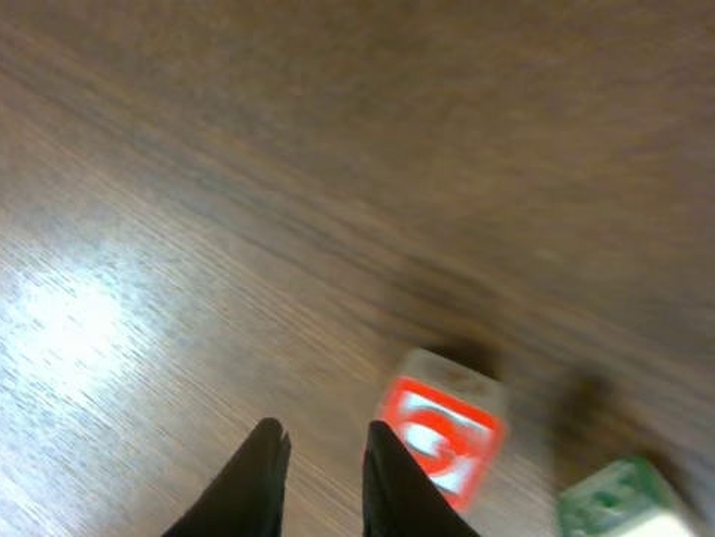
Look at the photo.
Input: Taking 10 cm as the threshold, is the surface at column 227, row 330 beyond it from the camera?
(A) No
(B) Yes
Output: (B)
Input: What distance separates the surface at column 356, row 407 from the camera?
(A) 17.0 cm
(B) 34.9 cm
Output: (A)
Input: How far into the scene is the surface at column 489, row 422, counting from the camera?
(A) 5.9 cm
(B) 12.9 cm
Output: (B)
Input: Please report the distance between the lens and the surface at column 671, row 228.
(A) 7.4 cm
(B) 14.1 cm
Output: (B)
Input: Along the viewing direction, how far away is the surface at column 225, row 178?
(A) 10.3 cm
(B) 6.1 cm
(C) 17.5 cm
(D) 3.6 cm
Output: (C)
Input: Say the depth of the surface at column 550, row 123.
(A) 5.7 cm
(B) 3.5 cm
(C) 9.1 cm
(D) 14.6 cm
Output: (D)
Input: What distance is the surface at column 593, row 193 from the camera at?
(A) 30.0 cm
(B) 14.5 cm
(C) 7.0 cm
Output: (B)
